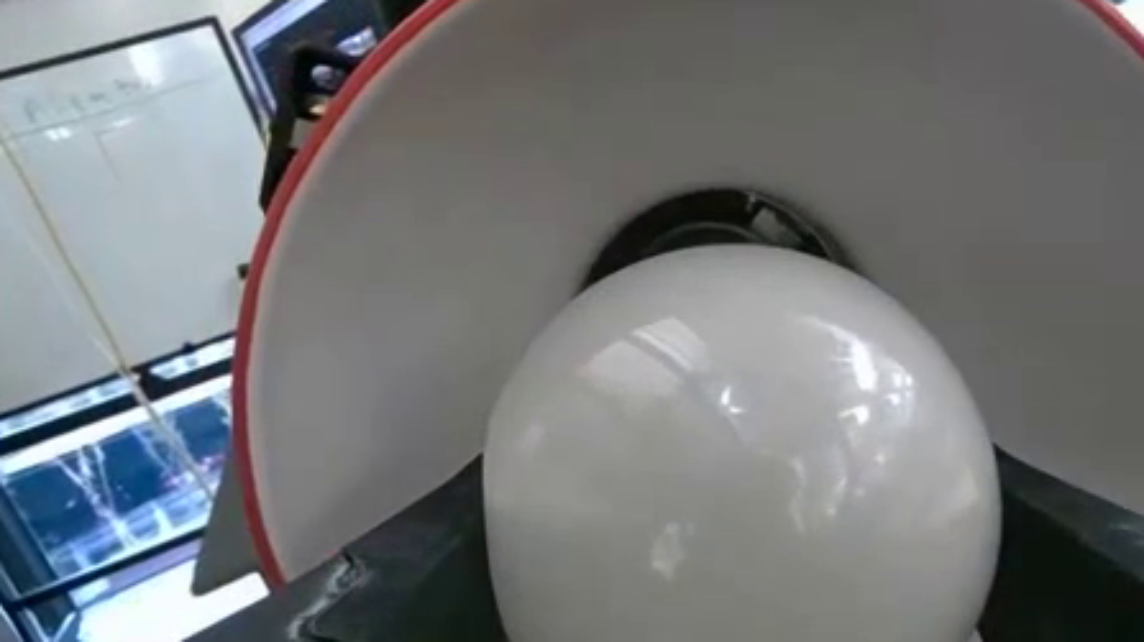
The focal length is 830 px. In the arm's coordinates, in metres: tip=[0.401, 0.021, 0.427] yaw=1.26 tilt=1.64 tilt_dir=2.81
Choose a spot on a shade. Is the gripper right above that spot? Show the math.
Shade: at (600, 106)
Where the gripper would land: (748, 478)
Gap right in the picture ≈ -0.005 m
Gap up in the picture ≈ 0.009 m
Picture right, in the arm's axes = (cos(yaw), sin(yaw)) = (cos(1.26), sin(1.26)) = (0.306, 0.952)
Picture up, in the arm's axes = (-sin(yaw), cos(yaw)) = (-0.952, 0.306)
Move = gap right × picture right + gap up × picture up = -0.005 × (0.306, 0.952) + 0.009 × (-0.952, 0.306) = (-0.010, -0.002) m
New position = tip + move = (0.401, 0.021) + (-0.010, -0.002) = (0.391, 0.019) m
Distance to move = √((-0.010)² + (-0.002)²) = 0.010 m
Lined up (within 0.02 m)? 0.010 < 0.02, so yes
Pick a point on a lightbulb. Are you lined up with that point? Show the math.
Lightbulb: at (738, 487)
Where the gripper would land: (748, 478)
Gap right in the picture ≈ 0.000 m
Gap up in the picture ≈ -0.032 m
Picture right, in the arm's axes = (cos(yaw), sin(yaw)) = (cos(1.26), sin(1.26)) = (0.306, 0.952)
Picture up, in the arm's axes = (-sin(yaw), cos(yaw)) = (-0.952, 0.306)
Move = gap right × picture right + gap up × picture up = 0.000 × (0.306, 0.952) + (-0.032) × (-0.952, 0.306) = (0.030, -0.010) m
New position = tip + move = (0.401, 0.021) + (0.030, -0.010) = (0.431, 0.011) m
Distance to move = √(0.030² + (-0.010)²) = 0.032 m
Lined up (within 0.02 m)? 0.032 ≥ 0.02, so no
